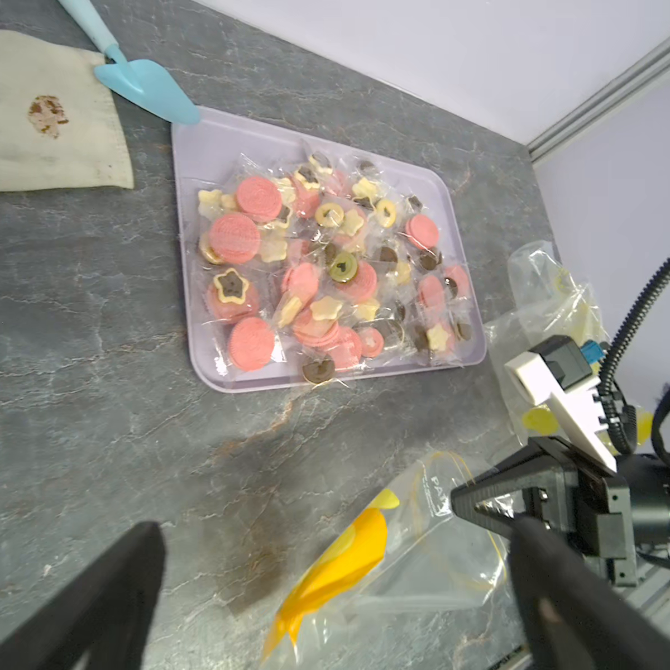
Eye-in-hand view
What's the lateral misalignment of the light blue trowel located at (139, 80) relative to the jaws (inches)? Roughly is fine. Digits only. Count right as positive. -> -7
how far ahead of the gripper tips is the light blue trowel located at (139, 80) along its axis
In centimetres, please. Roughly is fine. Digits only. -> 36
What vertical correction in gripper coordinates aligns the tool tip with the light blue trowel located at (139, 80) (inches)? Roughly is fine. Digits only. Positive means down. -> -5
